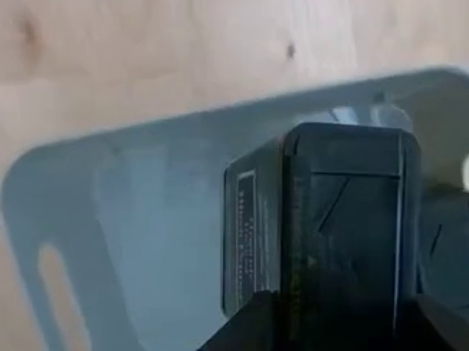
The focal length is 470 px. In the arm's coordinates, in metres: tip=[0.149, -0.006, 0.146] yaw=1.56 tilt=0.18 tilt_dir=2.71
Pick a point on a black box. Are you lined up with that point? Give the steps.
Black box: at (351, 245)
Spot straight below the gripper: (347, 309)
Offset right in the image: about -0.001 m
Offset up in the image: about 0.018 m
Image right, in the arm's axes = (cos(yaw), sin(yaw)) = (cos(1.56), sin(1.56)) = (0.011, 1.000)
Image up, in the arm's axes = (-sin(yaw), cos(yaw)) = (-1.000, 0.011)
Move = offset right * image right + offset up * image up = -0.001 * (0.011, 1.000) + 0.018 * (-1.000, 0.011) = (-0.018, -0.001) m
Goal = tip + move = (0.149, -0.006) + (-0.018, -0.001) = (0.131, -0.007) m
Distance to move = sqrt((-0.018)^2 + (-0.001)^2) = 0.018 m
Lined up (within 0.02 m)? 0.018 < 0.02, so yes
